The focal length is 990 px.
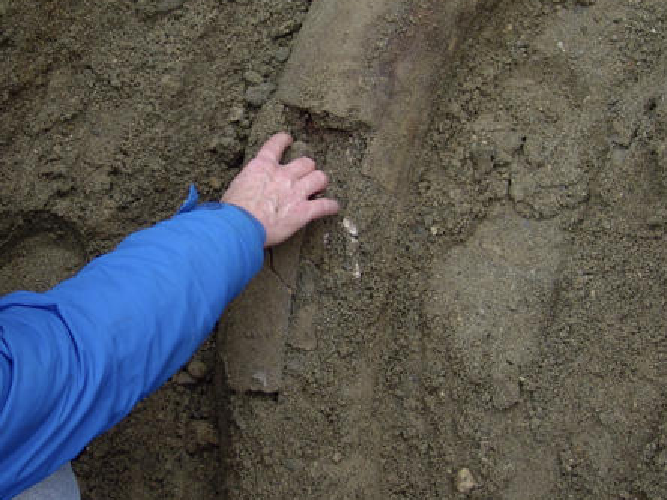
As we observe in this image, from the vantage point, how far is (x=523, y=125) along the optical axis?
203 centimetres

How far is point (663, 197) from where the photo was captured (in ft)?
6.23

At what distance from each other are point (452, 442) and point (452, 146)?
0.58 metres

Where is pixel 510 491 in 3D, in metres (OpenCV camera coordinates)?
(0.33, 0.46, 1.97)

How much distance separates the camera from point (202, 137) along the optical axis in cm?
216

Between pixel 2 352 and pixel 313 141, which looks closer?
pixel 2 352

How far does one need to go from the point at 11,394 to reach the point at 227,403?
0.70 m

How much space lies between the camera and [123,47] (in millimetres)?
2148

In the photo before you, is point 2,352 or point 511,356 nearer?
point 2,352

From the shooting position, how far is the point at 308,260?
6.40ft

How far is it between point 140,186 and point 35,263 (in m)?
0.30

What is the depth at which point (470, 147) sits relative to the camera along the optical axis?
2031 millimetres

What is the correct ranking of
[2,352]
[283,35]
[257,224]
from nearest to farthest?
[2,352]
[257,224]
[283,35]

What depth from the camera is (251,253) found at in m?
1.75

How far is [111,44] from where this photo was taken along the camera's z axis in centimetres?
214

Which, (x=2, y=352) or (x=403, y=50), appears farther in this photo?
(x=403, y=50)

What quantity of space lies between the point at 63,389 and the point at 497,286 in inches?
35.7

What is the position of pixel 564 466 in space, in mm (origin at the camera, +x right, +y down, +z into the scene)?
(422, 399, 1938)

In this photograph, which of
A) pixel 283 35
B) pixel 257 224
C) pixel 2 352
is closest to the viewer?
pixel 2 352

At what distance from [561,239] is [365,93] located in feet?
1.54

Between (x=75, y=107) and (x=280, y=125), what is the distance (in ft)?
1.58

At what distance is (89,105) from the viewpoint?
7.05 ft

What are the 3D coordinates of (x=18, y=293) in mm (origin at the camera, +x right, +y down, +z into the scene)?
(-513, 72, 1581)
